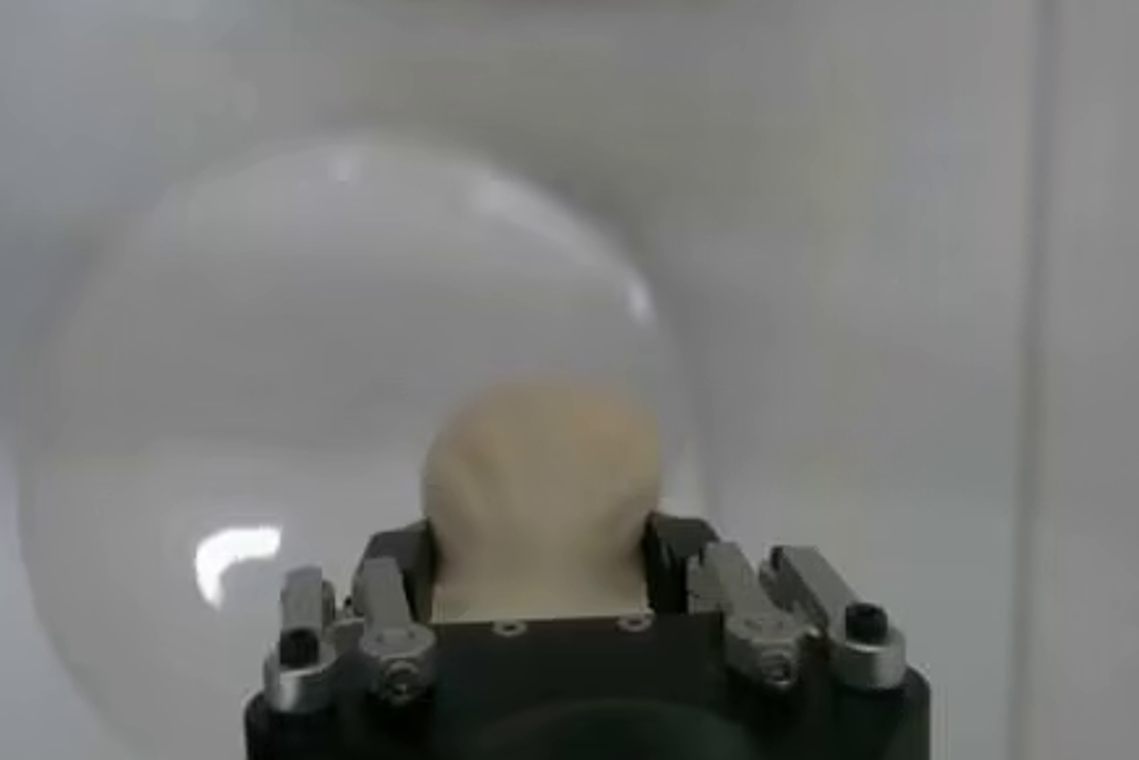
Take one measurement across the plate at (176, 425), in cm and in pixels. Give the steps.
Real span ≈ 30.8 cm
Edge pixels: (37, 608), (579, 219)
Span in pixels = √((579 - 37)² + (608 - 219)²) = 667 px
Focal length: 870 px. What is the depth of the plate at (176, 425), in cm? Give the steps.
Distance from the camera = focal length · real span / span in pixels = 870 · 30.8 / 667 = 40.2 cm
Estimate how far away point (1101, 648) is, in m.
0.489
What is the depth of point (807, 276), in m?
0.472
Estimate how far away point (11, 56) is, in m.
0.400
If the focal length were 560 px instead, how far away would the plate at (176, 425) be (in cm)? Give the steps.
Distance from the camera = focal length · real span / span in pixels = 560 · 30.8 / 667 = 25.9 cm
